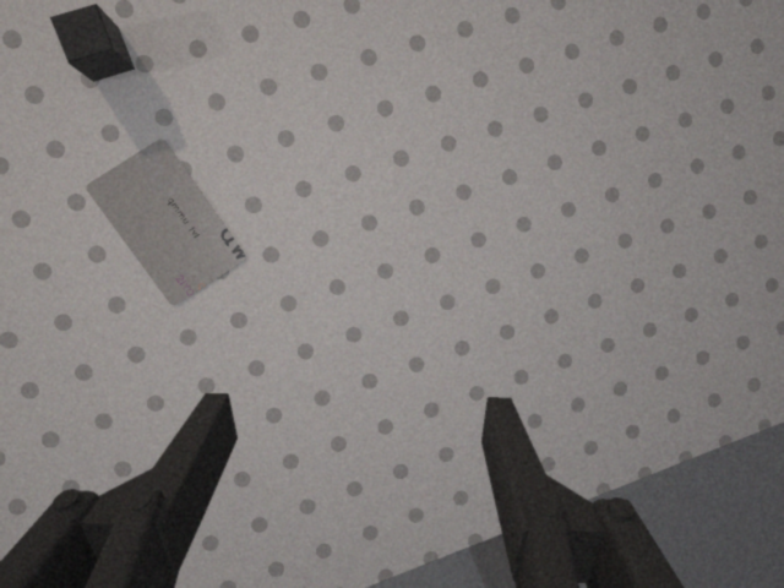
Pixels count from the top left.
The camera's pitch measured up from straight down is 7°.
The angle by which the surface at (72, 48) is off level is 0°.
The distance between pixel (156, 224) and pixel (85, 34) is 4.0 inches.
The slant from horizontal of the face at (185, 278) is 0°.
